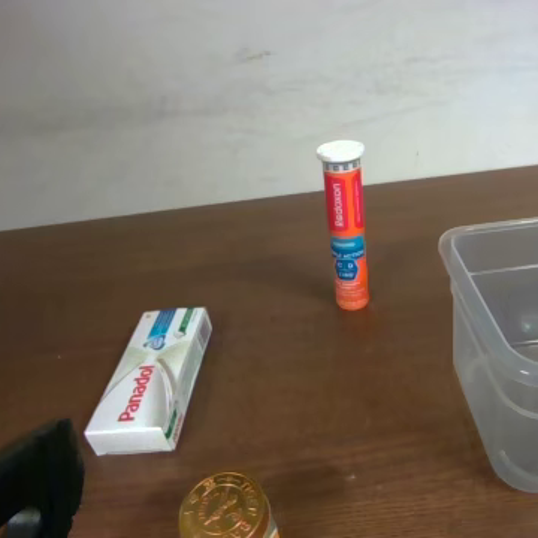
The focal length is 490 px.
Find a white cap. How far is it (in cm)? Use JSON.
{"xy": [342, 150], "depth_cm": 34.2}
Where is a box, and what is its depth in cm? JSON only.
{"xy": [136, 419], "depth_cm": 29.5}
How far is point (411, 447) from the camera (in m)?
0.29
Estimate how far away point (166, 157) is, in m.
0.59
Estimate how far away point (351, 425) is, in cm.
30.7
